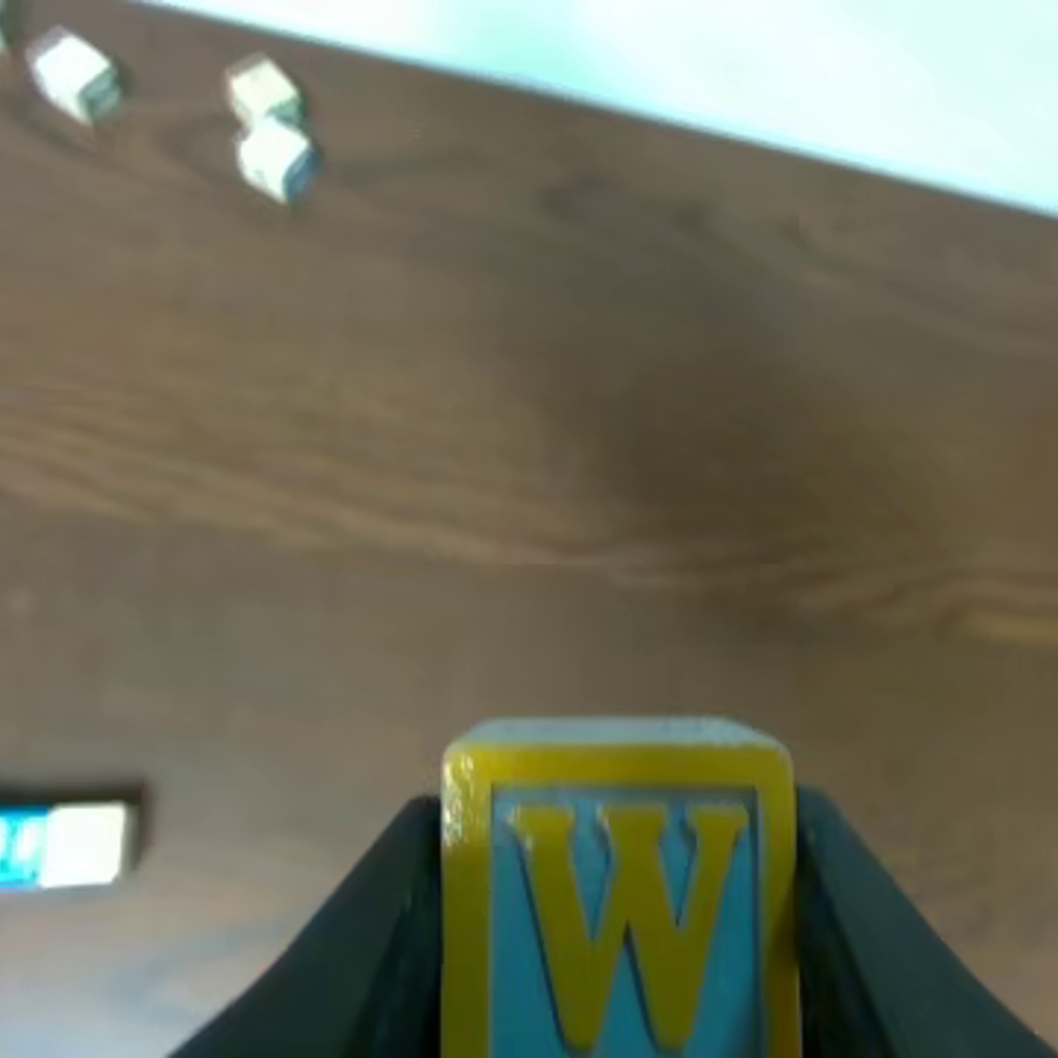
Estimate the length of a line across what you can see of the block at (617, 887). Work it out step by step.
Actual size ≈ 3.0 cm
Opposite edges: (445, 887), (792, 887)
Apparent size = 792 - 445 = 347 px
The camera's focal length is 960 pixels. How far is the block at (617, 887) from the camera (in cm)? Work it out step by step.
Distance from the camera = focal length * actual size / apparent size = 960 * 3.0 / 347 = 8.3 cm
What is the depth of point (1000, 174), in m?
0.709
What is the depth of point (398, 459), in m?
0.552
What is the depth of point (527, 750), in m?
0.083
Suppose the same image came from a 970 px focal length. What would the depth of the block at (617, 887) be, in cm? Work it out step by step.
Distance from the camera = focal length * actual size / apparent size = 970 * 3.0 / 347 = 8.4 cm
